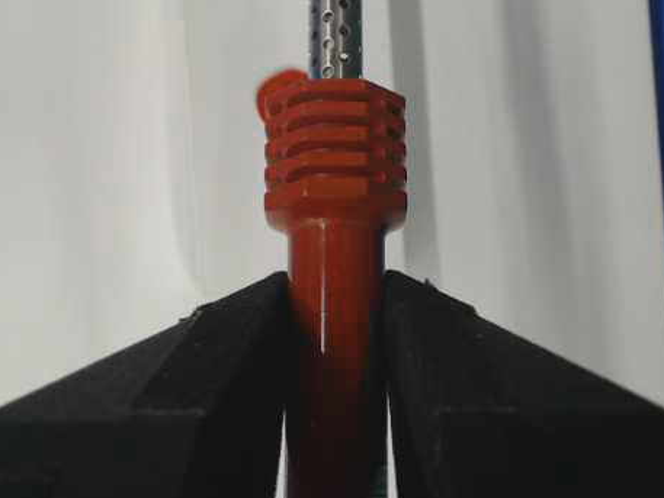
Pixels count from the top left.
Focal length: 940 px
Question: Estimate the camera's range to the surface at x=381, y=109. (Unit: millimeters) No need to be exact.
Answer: about 154 mm

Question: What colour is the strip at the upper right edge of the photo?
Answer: The strip is blue.

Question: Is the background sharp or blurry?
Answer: Blurry

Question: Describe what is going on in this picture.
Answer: Two black gripper fingers are closed around the red handle of a tool that looks like a soldering iron. The handle has a ribbed collar, and a metal tube with holes in it comes out of the top. The background is mostly plain and pale.

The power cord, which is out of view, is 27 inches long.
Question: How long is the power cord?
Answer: 27 inches

